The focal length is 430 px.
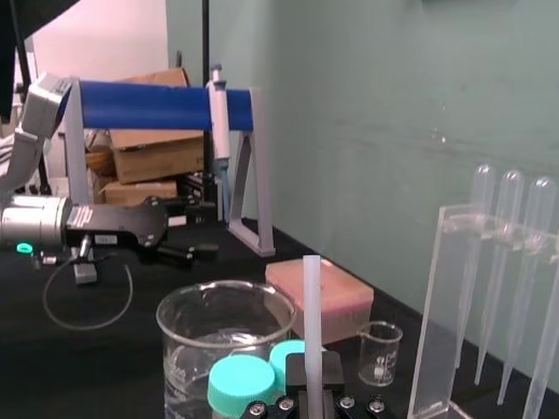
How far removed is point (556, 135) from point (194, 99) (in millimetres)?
552

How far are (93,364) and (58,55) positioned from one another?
241.0 cm

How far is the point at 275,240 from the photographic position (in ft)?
2.62

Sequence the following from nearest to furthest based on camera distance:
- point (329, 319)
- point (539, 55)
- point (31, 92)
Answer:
point (31, 92)
point (329, 319)
point (539, 55)

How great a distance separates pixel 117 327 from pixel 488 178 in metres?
0.41

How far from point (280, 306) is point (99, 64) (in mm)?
2532

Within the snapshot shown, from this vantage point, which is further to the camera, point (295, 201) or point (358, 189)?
point (295, 201)

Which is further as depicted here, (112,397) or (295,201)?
(295,201)

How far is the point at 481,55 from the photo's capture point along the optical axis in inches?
28.48

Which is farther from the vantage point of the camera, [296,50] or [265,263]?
[296,50]

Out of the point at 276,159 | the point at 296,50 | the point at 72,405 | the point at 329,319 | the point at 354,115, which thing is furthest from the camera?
the point at 276,159

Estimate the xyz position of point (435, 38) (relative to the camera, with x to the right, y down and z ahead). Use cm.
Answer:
(29.9, -32.8, 80.7)

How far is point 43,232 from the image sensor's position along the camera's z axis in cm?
40.4

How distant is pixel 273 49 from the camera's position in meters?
1.39

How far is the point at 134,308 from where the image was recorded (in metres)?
0.53

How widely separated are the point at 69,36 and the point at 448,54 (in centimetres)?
224.8

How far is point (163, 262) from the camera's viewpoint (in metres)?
0.42

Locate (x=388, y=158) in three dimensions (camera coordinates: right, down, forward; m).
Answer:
(0.246, -0.114, 0.955)

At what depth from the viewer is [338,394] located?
153 millimetres

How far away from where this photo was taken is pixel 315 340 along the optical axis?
0.16m

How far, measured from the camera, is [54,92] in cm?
34.2

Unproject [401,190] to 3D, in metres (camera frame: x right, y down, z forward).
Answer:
(0.267, -0.042, 0.929)

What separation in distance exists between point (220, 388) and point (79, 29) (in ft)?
8.67
